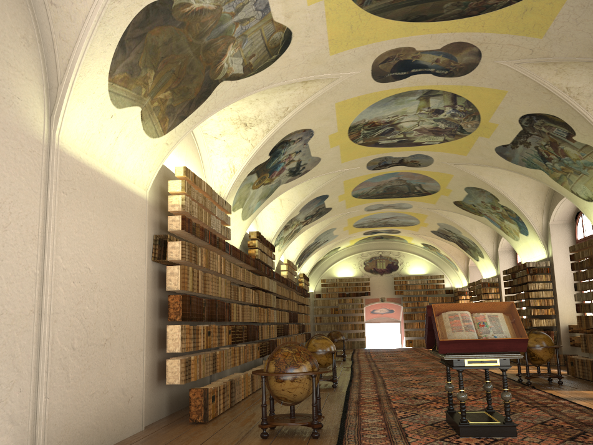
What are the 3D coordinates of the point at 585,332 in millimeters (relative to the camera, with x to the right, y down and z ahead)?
(9833, 3753, 18783)

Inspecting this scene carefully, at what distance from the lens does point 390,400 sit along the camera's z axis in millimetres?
11950

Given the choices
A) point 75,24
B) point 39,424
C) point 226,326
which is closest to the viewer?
point 39,424

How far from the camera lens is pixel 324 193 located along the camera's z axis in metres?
22.3

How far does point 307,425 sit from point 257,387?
6548 millimetres

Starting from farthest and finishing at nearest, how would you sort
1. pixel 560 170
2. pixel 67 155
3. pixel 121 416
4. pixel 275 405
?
pixel 560 170, pixel 275 405, pixel 121 416, pixel 67 155

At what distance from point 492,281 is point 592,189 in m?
13.5

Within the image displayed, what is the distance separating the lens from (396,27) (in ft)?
36.2

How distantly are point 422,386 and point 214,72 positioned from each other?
378 inches

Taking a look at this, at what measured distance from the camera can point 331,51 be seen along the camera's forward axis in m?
11.4

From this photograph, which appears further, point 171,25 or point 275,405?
point 275,405

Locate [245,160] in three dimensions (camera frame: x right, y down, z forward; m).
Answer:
(-1.32, -1.61, 14.30)

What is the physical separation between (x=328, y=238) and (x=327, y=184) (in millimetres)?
11831

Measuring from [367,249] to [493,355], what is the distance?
31.6 metres

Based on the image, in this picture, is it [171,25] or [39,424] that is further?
[171,25]

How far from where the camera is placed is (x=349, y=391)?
548 inches

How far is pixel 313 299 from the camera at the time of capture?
39.3m

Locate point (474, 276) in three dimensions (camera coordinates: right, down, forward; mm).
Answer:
(11727, 3571, 36364)

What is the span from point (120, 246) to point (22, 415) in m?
3.21

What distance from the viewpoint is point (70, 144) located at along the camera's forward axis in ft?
24.4

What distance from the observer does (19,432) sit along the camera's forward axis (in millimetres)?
6154

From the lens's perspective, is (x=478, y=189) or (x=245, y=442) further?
(x=478, y=189)

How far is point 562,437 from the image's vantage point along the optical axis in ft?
25.6
